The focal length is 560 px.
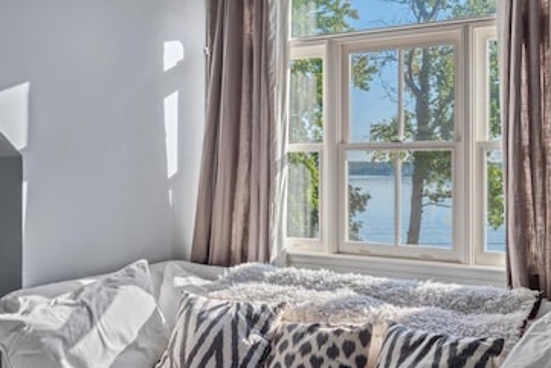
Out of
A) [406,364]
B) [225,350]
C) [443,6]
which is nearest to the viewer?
[406,364]

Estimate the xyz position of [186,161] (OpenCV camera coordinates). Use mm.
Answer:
(-490, -133, 3244)

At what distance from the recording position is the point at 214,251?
3046 mm

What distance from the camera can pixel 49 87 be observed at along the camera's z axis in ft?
8.37

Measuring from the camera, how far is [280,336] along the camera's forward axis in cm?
208

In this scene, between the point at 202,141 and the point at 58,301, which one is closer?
the point at 58,301

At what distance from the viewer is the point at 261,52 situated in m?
2.92

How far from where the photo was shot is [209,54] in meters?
3.19

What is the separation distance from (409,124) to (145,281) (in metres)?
1.41

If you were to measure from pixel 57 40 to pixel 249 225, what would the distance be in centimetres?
123

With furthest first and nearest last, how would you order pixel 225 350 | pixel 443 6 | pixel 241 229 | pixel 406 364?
1. pixel 241 229
2. pixel 443 6
3. pixel 225 350
4. pixel 406 364

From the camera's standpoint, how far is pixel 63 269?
2619 mm

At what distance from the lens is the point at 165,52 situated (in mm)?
3068

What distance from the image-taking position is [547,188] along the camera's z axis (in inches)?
82.7

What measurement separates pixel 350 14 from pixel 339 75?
319mm

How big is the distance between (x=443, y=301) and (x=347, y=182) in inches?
39.3

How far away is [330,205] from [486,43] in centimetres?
112

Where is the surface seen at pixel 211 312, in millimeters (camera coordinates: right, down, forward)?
(-236, 487, 2195)

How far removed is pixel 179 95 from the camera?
10.4 feet

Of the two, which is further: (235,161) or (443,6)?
(235,161)

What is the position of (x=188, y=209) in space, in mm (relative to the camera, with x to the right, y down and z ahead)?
(-483, 144, 3268)

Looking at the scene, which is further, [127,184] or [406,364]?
[127,184]

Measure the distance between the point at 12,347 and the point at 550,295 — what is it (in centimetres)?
196
